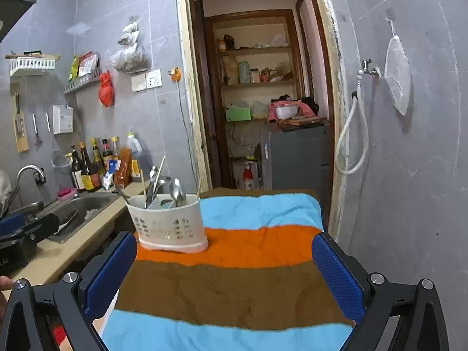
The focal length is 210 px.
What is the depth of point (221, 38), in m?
1.97
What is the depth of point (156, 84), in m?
0.94
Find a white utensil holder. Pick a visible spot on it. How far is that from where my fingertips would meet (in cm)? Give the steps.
Where the fingertips would meet: at (222, 230), depth ≈ 12.9 cm
White utensil holder: at (171, 228), depth ≈ 45.0 cm
Forward = object depth − fingertip depth = 45.0 − 12.9 = 32.1 cm
Right of the fingertips ≈ -11.2 cm
Down from the fingertips ≈ 8.9 cm
Total distance = √(forward² + right² + down²) = √(32.1² + (-11.2)² + 8.9²) = 35.1 cm
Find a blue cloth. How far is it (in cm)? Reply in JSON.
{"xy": [277, 210], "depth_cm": 59.4}
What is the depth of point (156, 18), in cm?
82.4
